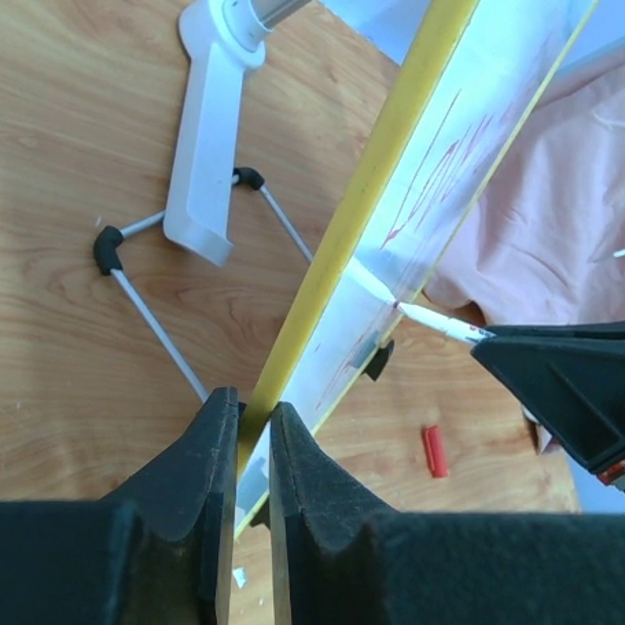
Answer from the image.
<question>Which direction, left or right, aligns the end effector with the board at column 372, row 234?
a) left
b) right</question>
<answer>b) right</answer>
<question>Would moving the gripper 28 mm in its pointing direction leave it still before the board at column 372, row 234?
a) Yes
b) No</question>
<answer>b) No</answer>
